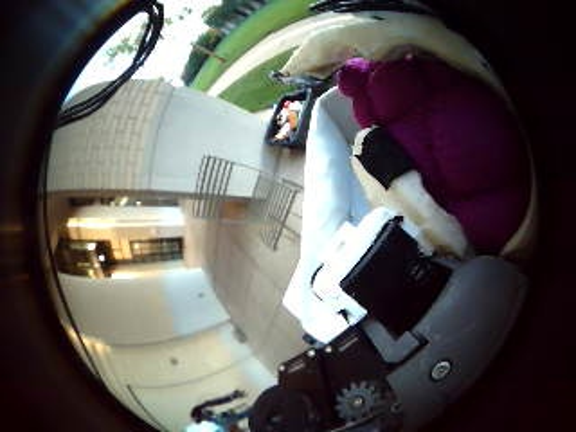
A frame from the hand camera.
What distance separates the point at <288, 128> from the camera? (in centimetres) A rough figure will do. ~105 cm
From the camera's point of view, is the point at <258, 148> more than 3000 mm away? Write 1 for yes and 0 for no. 0
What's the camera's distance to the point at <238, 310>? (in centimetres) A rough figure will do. ~216 cm
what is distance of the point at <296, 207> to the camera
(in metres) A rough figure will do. ~1.32 m
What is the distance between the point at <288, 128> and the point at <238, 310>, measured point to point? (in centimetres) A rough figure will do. ~296 cm
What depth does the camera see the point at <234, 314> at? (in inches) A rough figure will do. ~90 in
